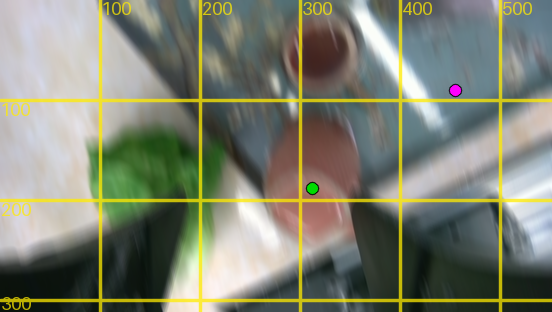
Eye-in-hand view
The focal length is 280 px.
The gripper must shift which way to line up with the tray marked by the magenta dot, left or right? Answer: Right
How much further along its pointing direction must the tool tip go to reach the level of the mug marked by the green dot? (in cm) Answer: 1.6 centimeters
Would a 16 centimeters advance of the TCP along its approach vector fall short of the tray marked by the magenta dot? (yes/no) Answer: No
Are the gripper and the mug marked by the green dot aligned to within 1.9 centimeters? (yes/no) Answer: No
